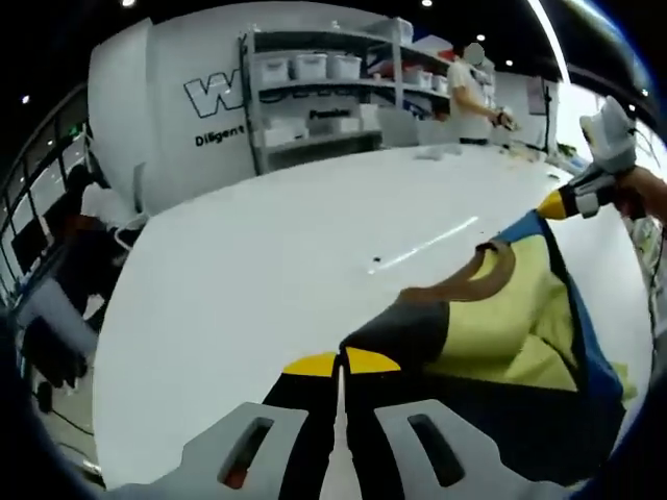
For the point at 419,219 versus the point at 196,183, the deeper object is the point at 196,183.
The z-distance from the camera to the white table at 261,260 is 0.319 m.
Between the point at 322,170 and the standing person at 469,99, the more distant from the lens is the standing person at 469,99.
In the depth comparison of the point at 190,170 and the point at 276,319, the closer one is the point at 276,319.
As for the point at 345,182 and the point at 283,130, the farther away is the point at 283,130.
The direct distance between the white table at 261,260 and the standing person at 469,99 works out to 1.708 m.
